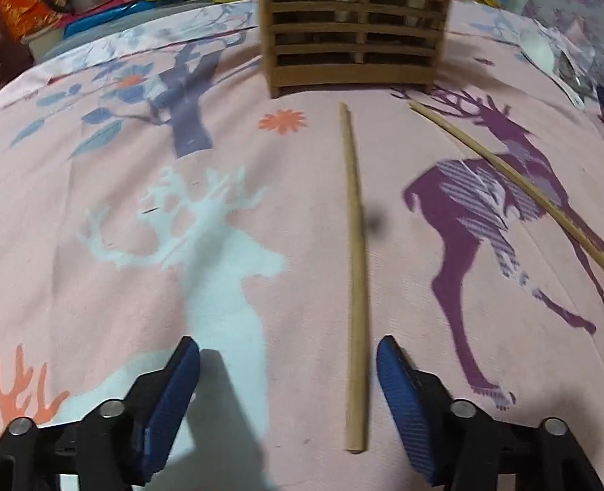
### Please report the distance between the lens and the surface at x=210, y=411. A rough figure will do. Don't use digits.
Eleven centimetres

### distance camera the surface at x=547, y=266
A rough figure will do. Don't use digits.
Fifteen centimetres

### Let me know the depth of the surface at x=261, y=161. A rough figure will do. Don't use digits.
Nineteen centimetres

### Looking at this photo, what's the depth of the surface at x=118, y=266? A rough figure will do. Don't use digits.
Fourteen centimetres

